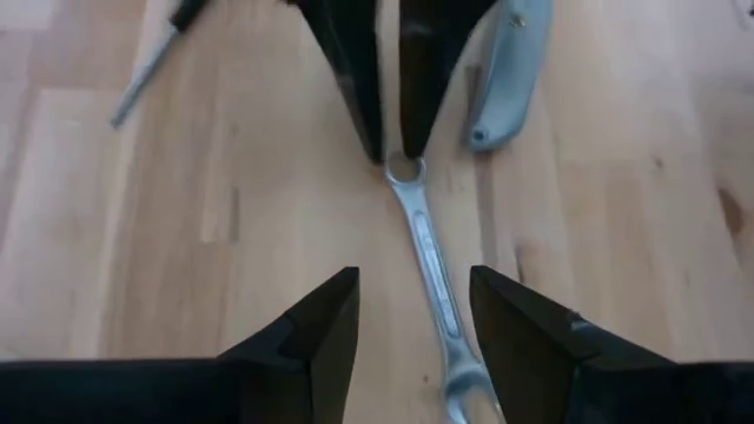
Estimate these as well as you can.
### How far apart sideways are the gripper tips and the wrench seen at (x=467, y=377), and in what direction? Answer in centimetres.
2.9 centimetres to the right, roughly.

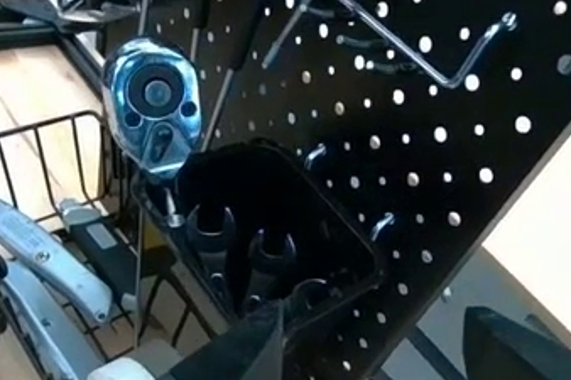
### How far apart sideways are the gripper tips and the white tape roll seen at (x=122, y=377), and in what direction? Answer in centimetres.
12.1 centimetres to the left, roughly.

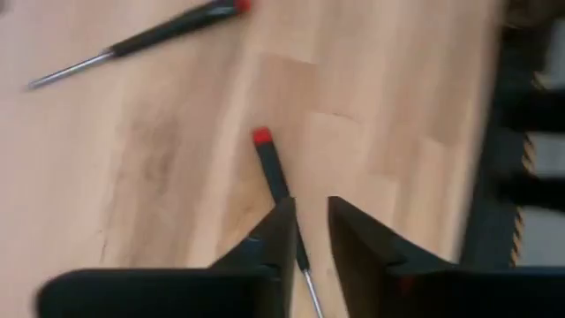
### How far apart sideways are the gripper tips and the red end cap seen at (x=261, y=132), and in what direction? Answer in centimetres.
2.7 centimetres to the left, roughly.

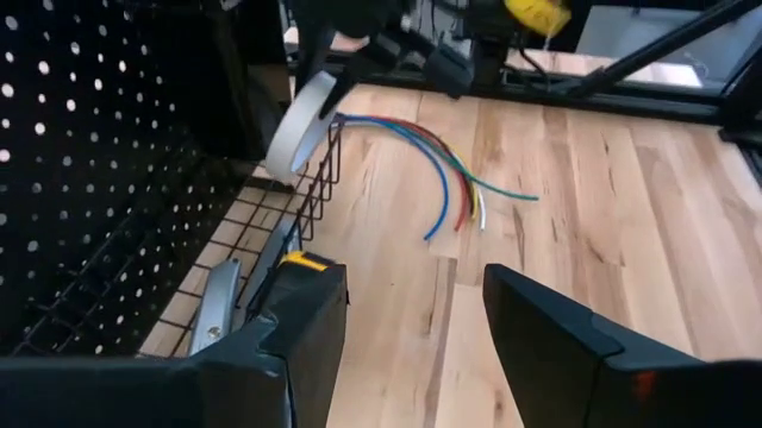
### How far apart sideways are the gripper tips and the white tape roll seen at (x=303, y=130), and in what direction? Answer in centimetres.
7.2 centimetres to the left, roughly.

